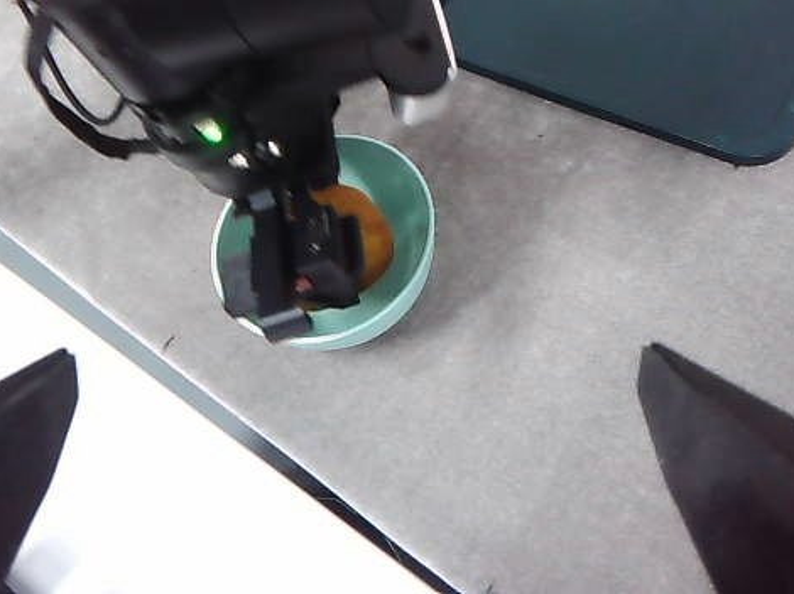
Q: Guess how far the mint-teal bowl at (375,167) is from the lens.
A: 40.9cm.
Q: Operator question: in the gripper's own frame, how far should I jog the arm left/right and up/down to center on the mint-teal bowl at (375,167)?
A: Right by 0.9cm, down by 6.7cm.
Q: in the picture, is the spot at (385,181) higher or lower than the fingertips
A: Higher.
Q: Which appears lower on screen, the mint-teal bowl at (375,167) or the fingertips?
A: The fingertips.
